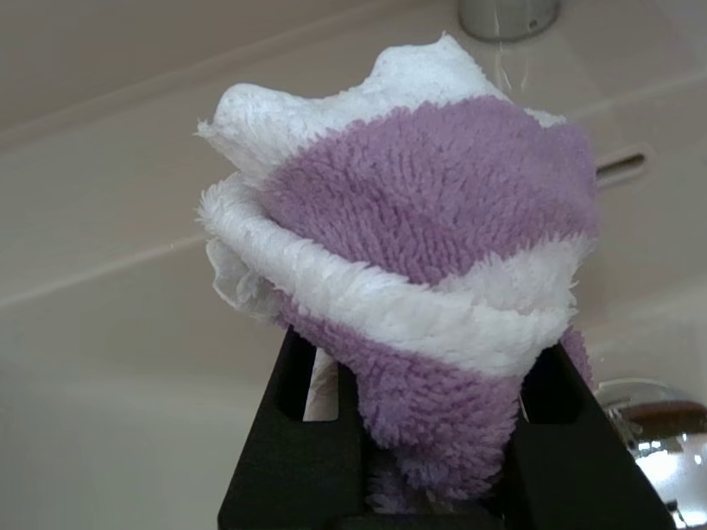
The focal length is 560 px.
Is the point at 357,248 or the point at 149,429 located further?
the point at 149,429

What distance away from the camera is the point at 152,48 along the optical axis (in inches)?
12.02

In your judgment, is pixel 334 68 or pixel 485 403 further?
pixel 334 68

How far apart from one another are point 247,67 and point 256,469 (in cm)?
28.7

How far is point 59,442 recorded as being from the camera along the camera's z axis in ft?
0.913

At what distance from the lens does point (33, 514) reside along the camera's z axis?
0.252m

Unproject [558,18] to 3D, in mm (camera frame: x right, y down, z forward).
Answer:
(102, -123, 282)

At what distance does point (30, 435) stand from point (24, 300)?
0.065 meters

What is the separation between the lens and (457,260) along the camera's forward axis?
8.0cm

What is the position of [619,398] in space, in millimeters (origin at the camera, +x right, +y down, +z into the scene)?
(136, 69, 285)

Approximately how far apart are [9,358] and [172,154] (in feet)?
0.438

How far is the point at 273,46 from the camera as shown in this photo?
31.9 cm

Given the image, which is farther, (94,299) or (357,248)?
(94,299)

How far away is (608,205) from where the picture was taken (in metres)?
0.280

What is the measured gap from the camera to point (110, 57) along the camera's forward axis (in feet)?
0.996

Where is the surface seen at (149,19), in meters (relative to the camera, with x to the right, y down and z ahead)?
(-0.106, -0.127, 0.295)

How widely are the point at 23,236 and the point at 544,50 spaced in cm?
28.9

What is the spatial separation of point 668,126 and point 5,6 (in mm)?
324

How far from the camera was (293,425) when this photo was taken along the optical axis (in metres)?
0.084

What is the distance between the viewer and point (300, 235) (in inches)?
3.50

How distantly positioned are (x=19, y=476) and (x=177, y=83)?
21.8 cm
